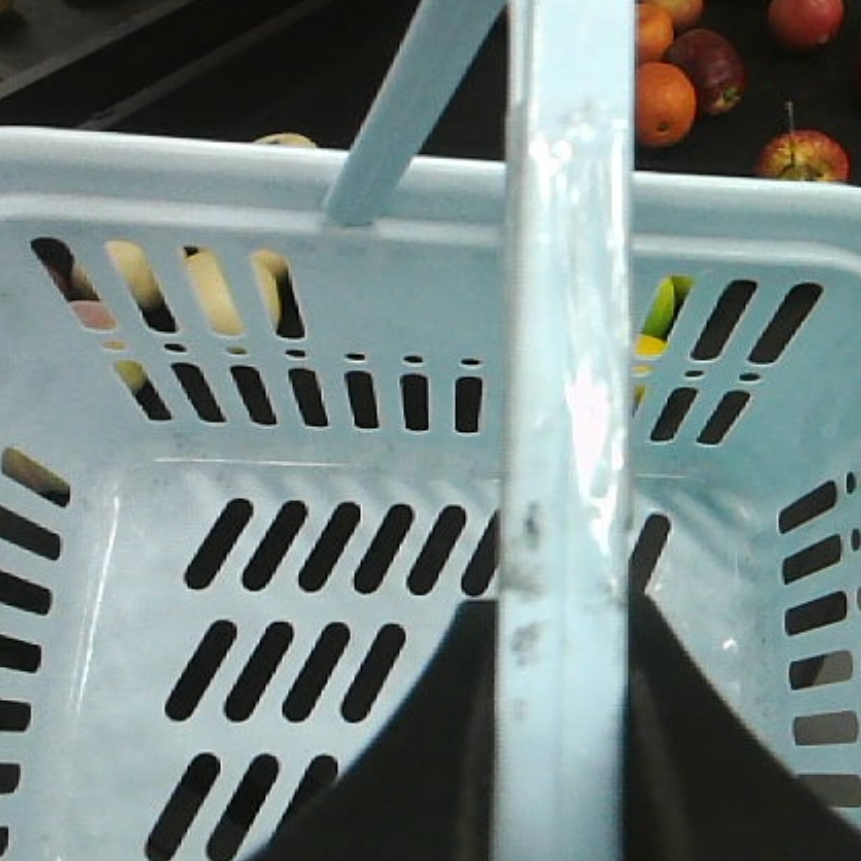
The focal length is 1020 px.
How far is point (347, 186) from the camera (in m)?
0.217
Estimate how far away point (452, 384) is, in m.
0.310
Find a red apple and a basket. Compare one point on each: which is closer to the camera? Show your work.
Red apple: pixel (806, 11), depth ≈ 116.5 cm
Basket: pixel (211, 534), depth ≈ 33.9 cm
Compare the depths: 33.9 < 116.5
Answer: basket
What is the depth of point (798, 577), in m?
0.328
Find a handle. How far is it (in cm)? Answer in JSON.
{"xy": [571, 5], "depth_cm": 11.4}
